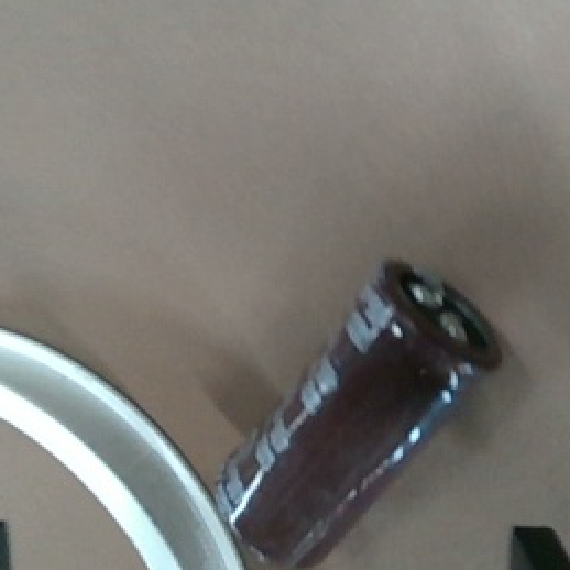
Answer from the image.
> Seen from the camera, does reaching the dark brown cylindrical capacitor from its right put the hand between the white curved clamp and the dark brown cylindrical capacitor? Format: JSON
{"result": "no"}
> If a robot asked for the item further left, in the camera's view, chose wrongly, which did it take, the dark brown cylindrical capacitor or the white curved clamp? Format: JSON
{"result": "the dark brown cylindrical capacitor"}
